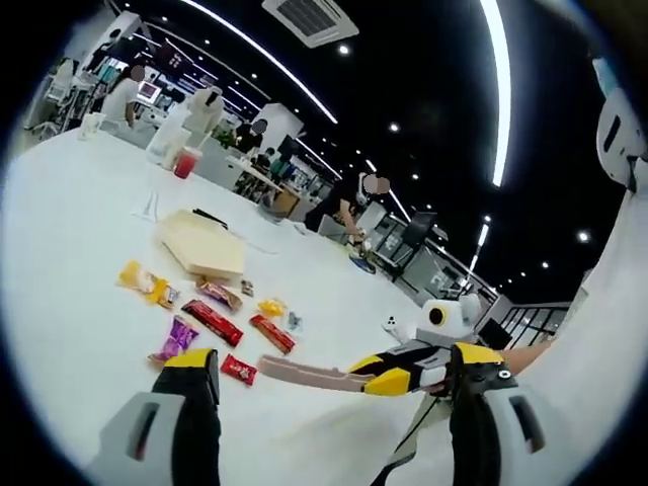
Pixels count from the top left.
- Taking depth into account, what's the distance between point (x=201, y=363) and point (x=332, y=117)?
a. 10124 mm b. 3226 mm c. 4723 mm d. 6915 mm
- c
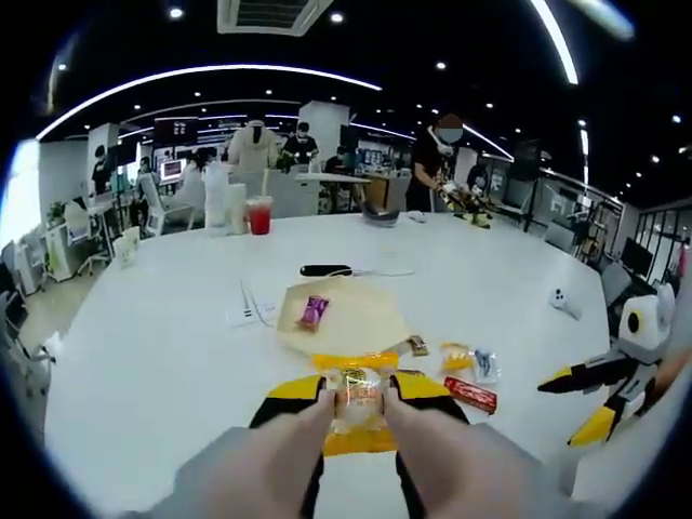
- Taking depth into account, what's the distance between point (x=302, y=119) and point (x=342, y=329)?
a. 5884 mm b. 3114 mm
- a
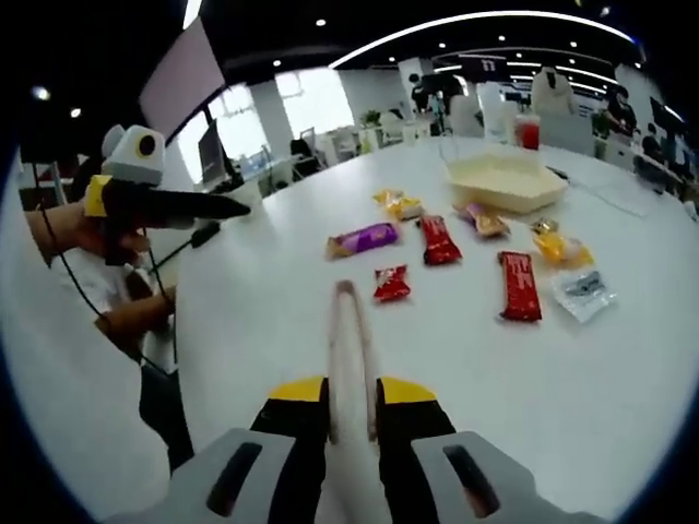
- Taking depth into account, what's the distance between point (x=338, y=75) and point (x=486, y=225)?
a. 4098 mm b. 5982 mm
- b
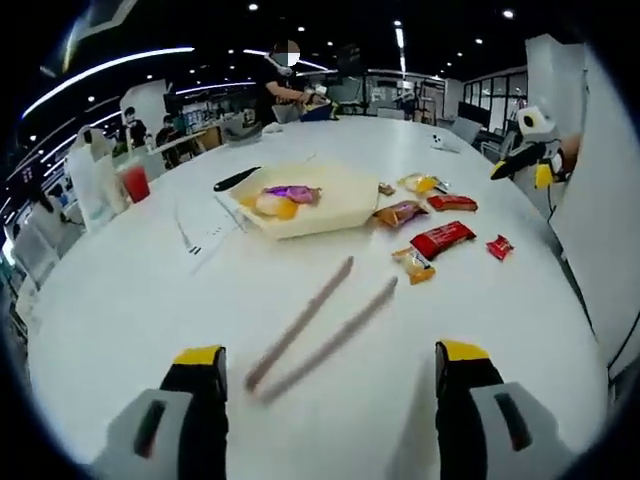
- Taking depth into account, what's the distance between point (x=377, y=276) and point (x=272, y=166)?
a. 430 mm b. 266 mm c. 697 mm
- b
